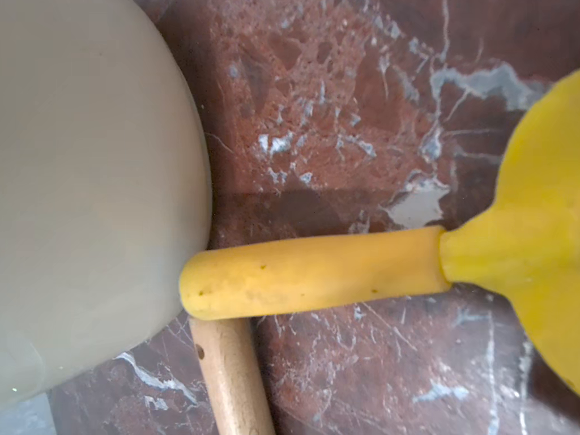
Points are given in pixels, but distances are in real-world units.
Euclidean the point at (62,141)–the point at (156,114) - 34 mm
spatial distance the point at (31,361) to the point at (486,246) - 147 mm
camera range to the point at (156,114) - 155 mm
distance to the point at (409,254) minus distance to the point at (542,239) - 21 mm
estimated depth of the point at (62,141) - 130 mm
